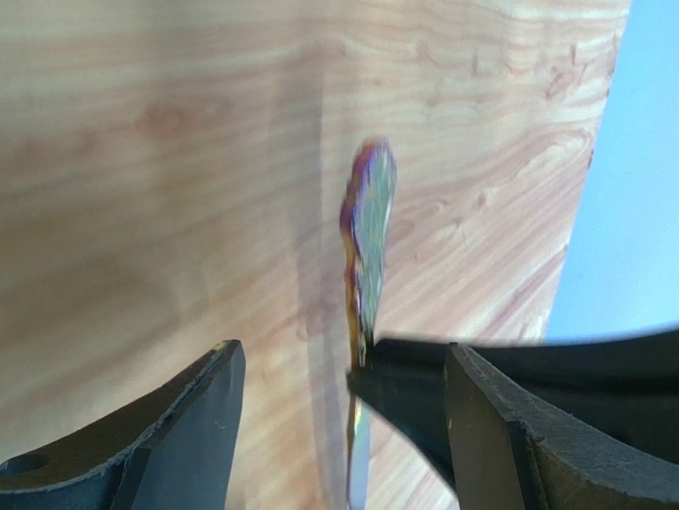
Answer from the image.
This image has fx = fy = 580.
Depth of point (150, 276) from the viewer in inches? Round it.
Around 6 inches.
From where this photo was taken, how far away is point (667, 126) in inches? Round it.
Around 20 inches.
I'd like the distance from the camera to point (9, 37). Measure in inches. Round it.
Around 4 inches.
what is distance of point (190, 105) to the camera
Measure in inches. Round it.
Around 5 inches.
whether point (129, 268) is farther from the viewer than point (403, 51)
No.
